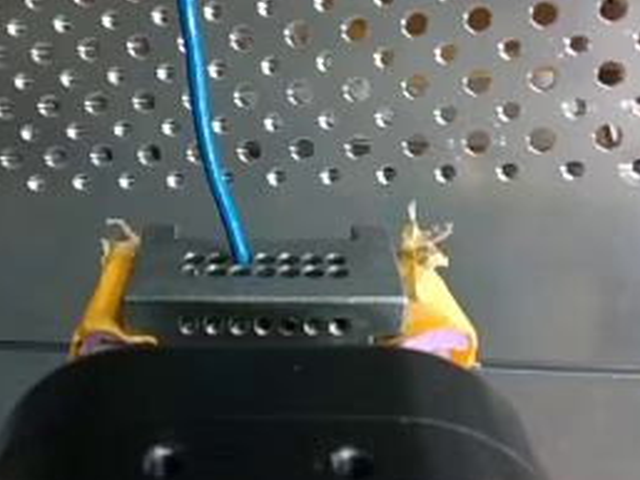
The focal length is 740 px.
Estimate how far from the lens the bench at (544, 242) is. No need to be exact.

26 cm

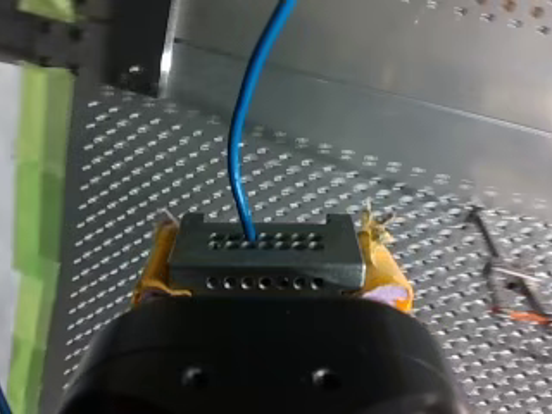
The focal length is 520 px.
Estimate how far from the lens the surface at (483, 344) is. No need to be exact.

47 cm

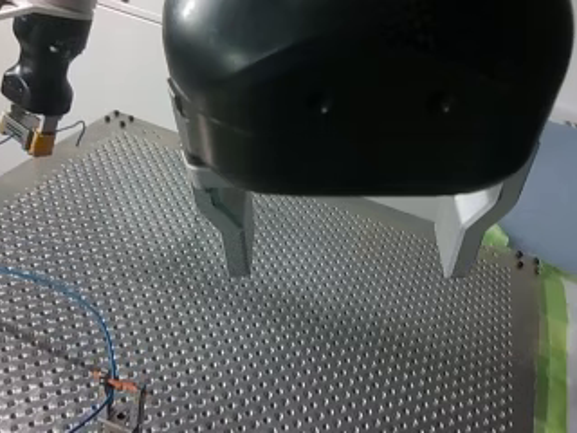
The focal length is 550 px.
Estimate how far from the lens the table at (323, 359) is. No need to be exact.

65 cm

